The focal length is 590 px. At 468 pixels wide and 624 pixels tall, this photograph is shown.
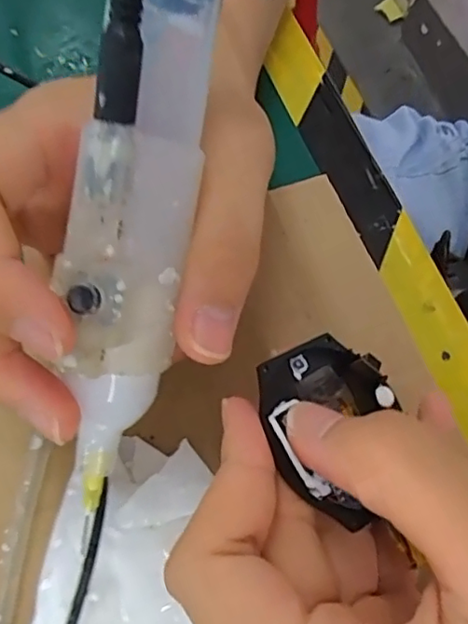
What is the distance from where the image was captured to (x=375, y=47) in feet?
4.41

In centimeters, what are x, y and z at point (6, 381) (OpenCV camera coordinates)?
(-5.0, 1.5, 13.1)

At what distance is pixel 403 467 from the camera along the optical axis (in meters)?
0.11

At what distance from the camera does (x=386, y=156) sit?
414 mm

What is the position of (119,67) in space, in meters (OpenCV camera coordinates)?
(-0.022, -0.048, 0.115)

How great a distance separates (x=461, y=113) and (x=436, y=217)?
83.5 cm

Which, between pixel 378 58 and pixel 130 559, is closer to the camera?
pixel 130 559

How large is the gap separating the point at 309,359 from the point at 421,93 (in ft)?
4.34

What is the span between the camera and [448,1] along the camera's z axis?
111.1 cm

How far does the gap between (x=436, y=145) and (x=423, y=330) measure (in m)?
0.27

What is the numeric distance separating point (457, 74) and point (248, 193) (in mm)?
1170

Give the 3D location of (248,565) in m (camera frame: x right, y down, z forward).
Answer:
(0.003, 0.047, 0.109)

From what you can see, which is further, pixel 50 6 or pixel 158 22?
pixel 50 6

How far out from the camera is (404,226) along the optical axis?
0.734 feet

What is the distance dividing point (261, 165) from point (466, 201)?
31.3 centimetres

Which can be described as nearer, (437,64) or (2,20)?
(2,20)

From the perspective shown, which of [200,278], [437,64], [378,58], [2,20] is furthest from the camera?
[378,58]

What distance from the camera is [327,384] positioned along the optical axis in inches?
6.02

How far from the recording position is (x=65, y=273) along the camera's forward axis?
0.12 meters

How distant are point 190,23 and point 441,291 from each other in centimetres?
13.3

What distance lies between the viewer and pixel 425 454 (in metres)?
0.11

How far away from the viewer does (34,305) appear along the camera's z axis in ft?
0.39

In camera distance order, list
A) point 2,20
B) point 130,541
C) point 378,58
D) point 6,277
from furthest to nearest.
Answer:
point 378,58, point 2,20, point 130,541, point 6,277
